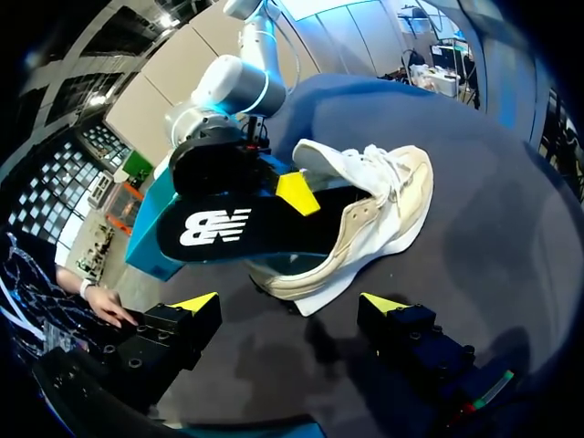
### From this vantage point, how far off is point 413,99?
35.2 cm

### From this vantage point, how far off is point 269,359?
22.2 cm

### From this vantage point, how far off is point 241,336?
26.3 cm

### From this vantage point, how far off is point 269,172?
17.9 cm

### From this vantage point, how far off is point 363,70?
170.5 cm

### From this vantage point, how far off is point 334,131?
42.1 cm

